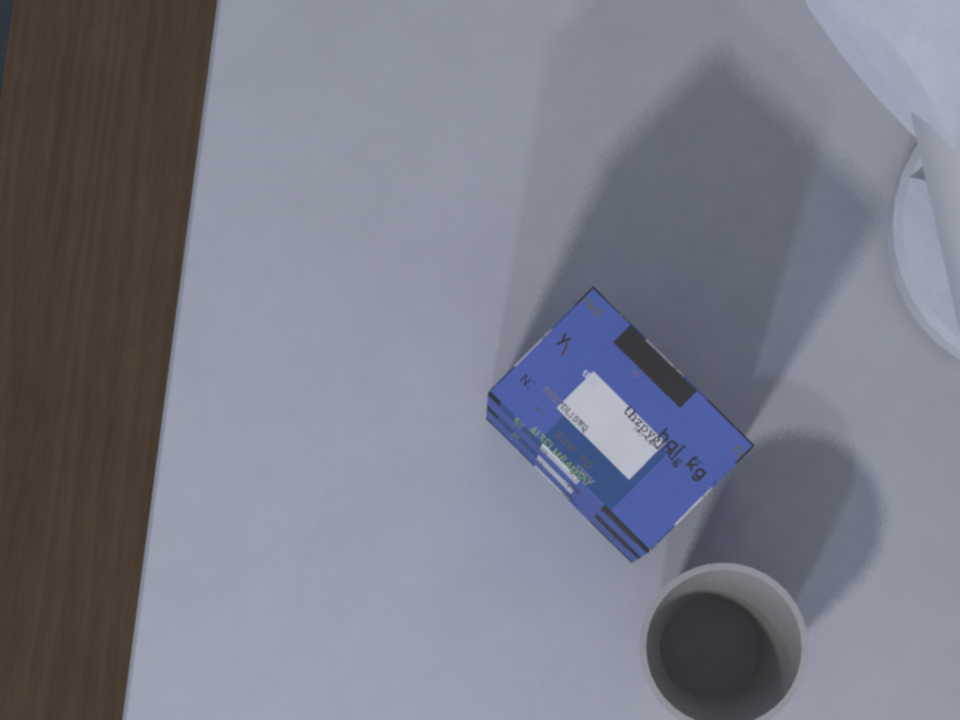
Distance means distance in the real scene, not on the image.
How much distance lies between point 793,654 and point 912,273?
193 millimetres

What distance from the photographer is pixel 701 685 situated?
182.3 cm

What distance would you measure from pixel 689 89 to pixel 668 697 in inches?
11.72

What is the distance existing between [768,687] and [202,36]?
0.93 metres

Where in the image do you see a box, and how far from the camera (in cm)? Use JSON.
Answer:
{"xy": [614, 426], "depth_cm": 165.1}

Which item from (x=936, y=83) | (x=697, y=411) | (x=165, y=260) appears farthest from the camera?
(x=165, y=260)

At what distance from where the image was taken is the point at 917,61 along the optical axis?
151.0cm

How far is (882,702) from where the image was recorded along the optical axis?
1.83m

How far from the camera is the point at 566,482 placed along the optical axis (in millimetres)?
1726

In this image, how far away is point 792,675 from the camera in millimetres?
1727

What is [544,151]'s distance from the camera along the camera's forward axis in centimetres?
184.6

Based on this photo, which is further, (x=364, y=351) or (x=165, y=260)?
(x=165, y=260)

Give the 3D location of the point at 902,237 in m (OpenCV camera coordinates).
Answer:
(0.193, -0.056, 1.809)

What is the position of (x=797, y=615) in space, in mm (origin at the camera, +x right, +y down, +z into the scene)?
(138, 111, 1720)

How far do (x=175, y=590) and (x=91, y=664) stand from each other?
0.72 meters

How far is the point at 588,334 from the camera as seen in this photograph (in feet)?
5.43

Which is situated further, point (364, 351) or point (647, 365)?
point (364, 351)

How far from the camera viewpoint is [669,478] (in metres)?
1.65
